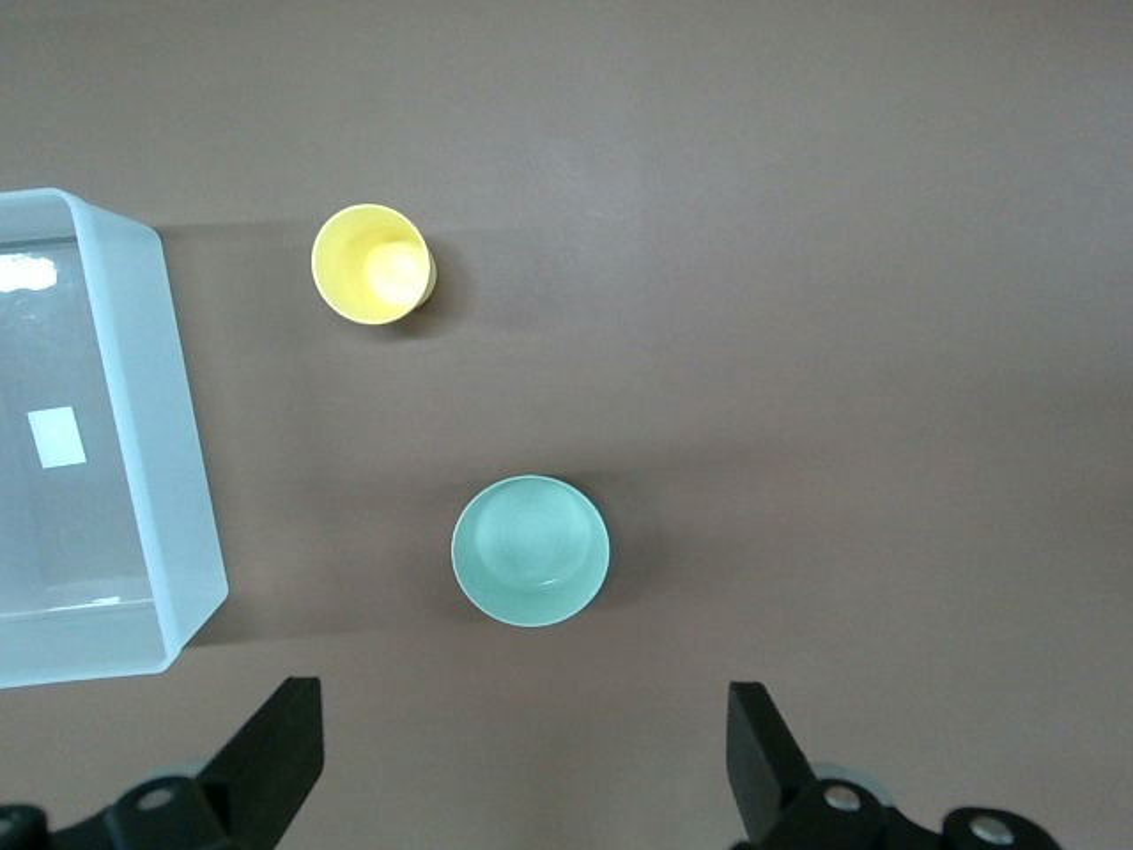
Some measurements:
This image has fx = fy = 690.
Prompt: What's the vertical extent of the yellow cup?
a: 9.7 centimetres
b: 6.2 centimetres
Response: b: 6.2 centimetres

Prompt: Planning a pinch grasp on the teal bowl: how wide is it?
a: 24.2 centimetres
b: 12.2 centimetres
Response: b: 12.2 centimetres

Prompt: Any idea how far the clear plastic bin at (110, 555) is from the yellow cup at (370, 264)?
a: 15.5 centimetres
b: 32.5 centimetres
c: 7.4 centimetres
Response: b: 32.5 centimetres

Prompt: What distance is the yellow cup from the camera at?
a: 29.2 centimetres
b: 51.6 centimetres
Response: b: 51.6 centimetres

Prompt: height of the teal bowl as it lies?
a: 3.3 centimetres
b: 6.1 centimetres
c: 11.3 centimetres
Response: a: 3.3 centimetres

